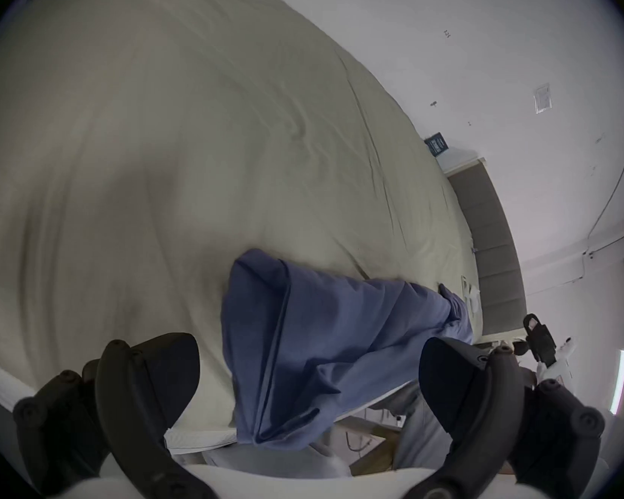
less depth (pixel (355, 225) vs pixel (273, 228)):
pixel (273, 228)
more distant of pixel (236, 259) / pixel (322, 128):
pixel (322, 128)
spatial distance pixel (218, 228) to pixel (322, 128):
209 millimeters
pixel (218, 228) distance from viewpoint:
131 millimeters
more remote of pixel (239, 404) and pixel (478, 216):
pixel (478, 216)
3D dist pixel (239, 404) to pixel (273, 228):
128 millimeters
